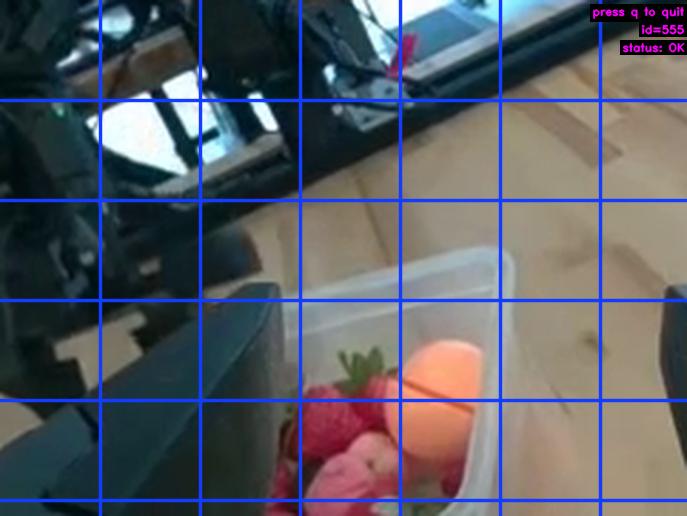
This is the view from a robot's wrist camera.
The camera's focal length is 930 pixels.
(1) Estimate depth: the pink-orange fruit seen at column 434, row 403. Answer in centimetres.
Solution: 38.9
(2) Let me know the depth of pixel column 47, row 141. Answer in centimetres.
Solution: 48.0
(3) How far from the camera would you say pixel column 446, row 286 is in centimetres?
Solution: 44.4
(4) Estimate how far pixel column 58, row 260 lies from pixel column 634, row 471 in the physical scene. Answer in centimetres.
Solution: 27.6
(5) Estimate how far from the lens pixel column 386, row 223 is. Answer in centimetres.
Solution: 65.9
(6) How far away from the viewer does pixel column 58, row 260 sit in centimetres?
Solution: 44.9
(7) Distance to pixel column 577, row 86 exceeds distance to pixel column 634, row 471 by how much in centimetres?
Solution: 34.1
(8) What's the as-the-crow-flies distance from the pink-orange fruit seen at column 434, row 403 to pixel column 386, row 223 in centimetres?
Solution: 28.4
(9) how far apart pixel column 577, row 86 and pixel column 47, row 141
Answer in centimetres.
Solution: 42.0
